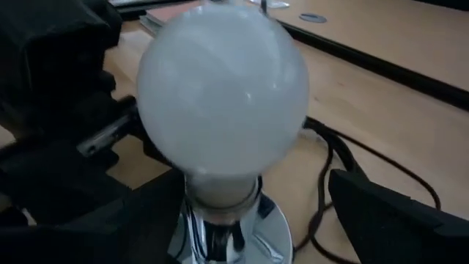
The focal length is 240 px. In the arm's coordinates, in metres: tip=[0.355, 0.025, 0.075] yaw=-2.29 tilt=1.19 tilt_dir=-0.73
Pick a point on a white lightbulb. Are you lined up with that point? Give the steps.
White lightbulb: pixel (223, 95)
Going straight down, the gripper lands at: (259, 173)
Gap right in the image ≈ -0.016 m
Gap up in the image ≈ -0.009 m, after correcting for the viewing angle (in raw pixels, the point is above the landing spot)
Image right, in the arm's axes = (cos(yaw), sin(yaw)) = (cos(-2.29), sin(-2.29)) = (-0.659, -0.752)
Image up, in the arm's axes = (-sin(yaw), cos(yaw)) = (0.752, -0.659)
Move = gap right * image right + gap up * image up = -0.016 * (-0.659, -0.752) + (-0.009) * (0.752, -0.659) = (0.004, 0.018) m
Target = tip + move = (0.355, 0.025) + (0.004, 0.018) = (0.359, 0.043) m
Length of the move = sqrt(0.004^2 + 0.018^2) = 0.018 m
Lined up (within 0.02 m)? 0.018 < 0.02, so yes
